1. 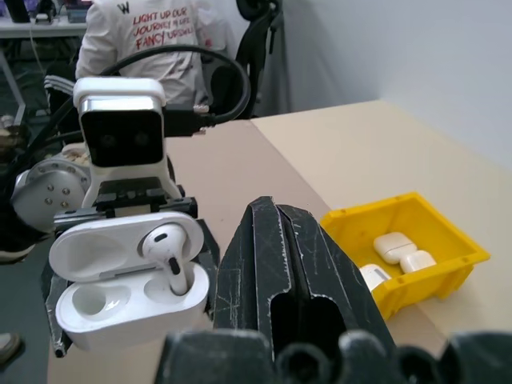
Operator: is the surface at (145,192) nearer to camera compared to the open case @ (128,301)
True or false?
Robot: false
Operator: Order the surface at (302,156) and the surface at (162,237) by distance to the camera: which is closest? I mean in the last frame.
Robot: the surface at (162,237)
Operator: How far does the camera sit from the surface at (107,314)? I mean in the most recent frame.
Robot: approx. 0.132 m
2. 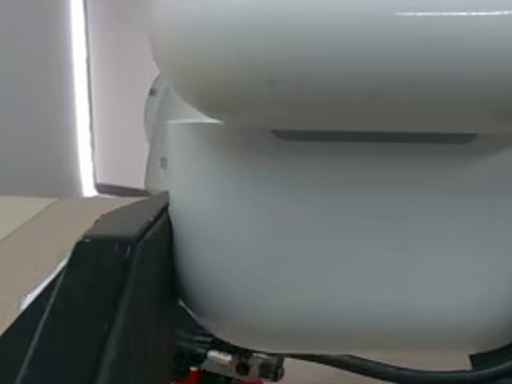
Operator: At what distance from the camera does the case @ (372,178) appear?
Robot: approx. 0.086 m
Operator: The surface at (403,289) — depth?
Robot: approx. 0.087 m
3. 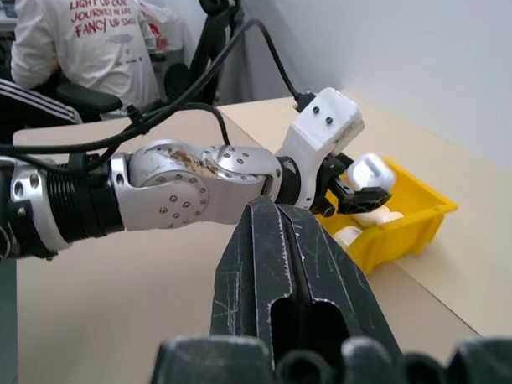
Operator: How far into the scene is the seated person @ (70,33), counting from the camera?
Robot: approx. 1.035 m
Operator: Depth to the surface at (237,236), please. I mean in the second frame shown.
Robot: approx. 0.088 m
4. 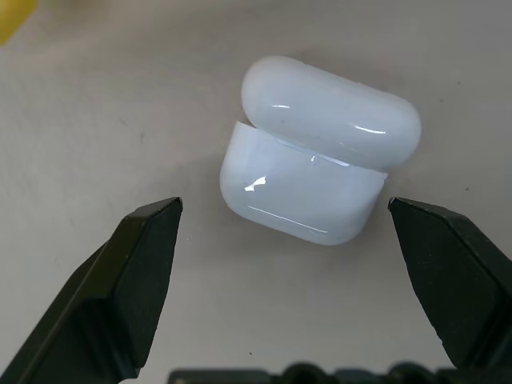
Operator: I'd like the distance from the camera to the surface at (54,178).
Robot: approx. 0.123 m
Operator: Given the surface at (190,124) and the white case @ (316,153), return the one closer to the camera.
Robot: the white case @ (316,153)
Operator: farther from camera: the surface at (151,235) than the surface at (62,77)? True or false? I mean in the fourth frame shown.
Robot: false
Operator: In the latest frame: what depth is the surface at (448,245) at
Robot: approx. 0.074 m
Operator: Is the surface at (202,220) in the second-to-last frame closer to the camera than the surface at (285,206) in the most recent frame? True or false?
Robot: false
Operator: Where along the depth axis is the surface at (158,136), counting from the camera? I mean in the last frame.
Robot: approx. 0.115 m
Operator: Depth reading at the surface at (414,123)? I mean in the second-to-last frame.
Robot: approx. 0.755 m
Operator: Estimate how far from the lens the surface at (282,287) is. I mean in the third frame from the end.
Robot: approx. 0.089 m
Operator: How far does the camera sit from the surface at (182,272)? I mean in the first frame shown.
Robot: approx. 0.142 m
